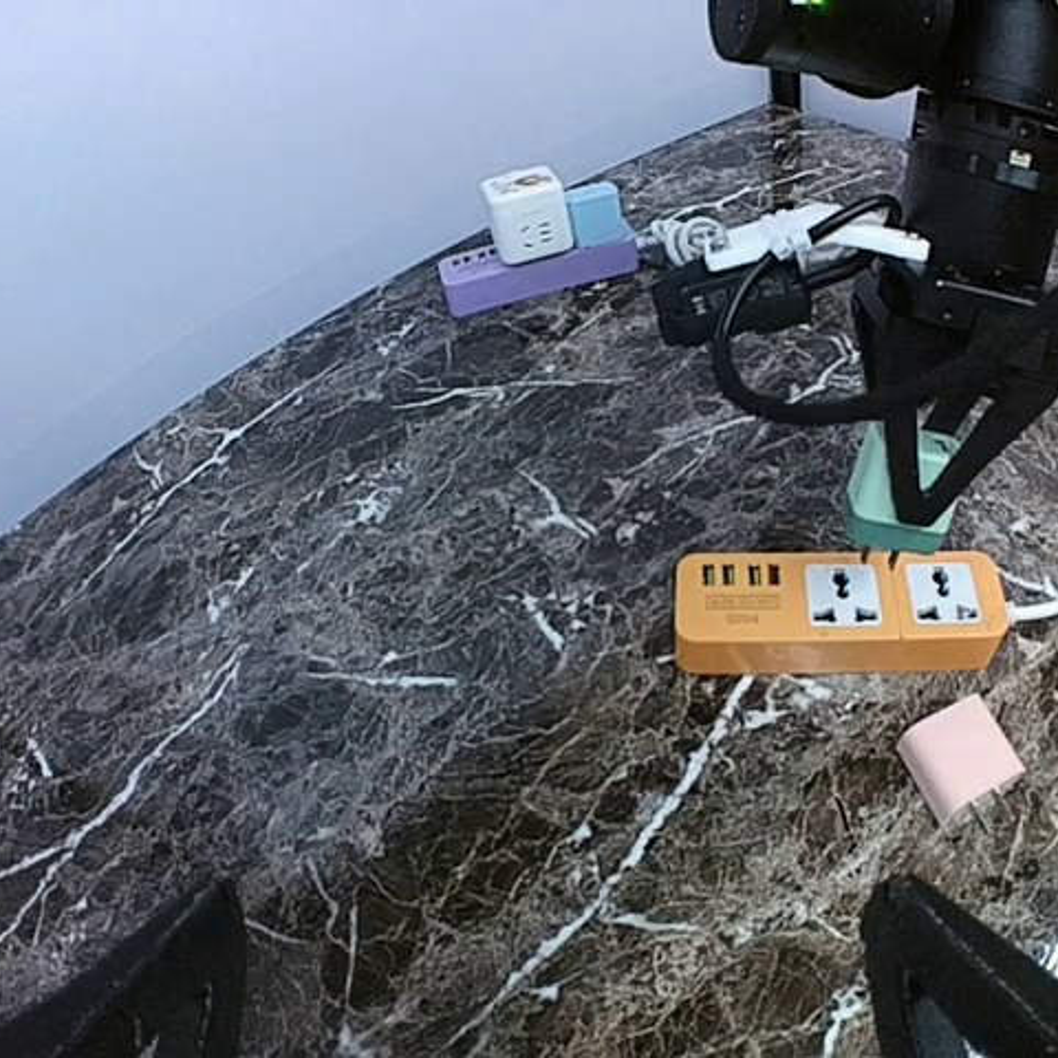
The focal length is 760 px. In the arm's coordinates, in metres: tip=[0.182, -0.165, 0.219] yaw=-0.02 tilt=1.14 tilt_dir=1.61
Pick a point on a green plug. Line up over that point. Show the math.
Green plug: pixel (876, 527)
Going straight down, the gripper lands at: (639, 1026)
Error right in the picture ≈ 0.112 m
Error up in the picture ≈ 0.164 m
Picture right, in the arm's axes = (cos(yaw), sin(yaw)) = (cos(-0.02), sin(-0.02)) = (1.000, -0.020)
Picture up, in the arm's axes = (-sin(yaw), cos(yaw)) = (0.020, 1.000)
Move = error right × picture right + error up × picture up = 0.112 × (1.000, -0.020) + 0.164 × (0.020, 1.000) = (0.115, 0.162) m
Goal = tip + move = (0.182, -0.165) + (0.115, 0.162) = (0.297, -0.003) m
Length of the move = √(0.115² + 0.162²) = 0.199 m
Lined up already (within 0.02 m)? 0.199 ≥ 0.02, so no
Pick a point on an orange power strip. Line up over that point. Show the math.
Orange power strip: pixel (757, 616)
Going straight down, the gripper lands at: (639, 1026)
Error right in the picture ≈ 0.066 m
Error up in the picture ≈ 0.167 m
Picture right, in the arm's axes = (cos(yaw), sin(yaw)) = (cos(-0.02), sin(-0.02)) = (1.000, -0.020)
Picture up, in the arm's axes = (-sin(yaw), cos(yaw)) = (0.020, 1.000)
Move = error right × picture right + error up × picture up = 0.066 × (1.000, -0.020) + 0.167 × (0.020, 1.000) = (0.069, 0.166) m
Goal = tip + move = (0.182, -0.165) + (0.069, 0.166) = (0.251, 0.001) m
Length of the move = √(0.069² + 0.166²) = 0.180 m
Lined up already (within 0.02 m)? 0.180 ≥ 0.02, so no
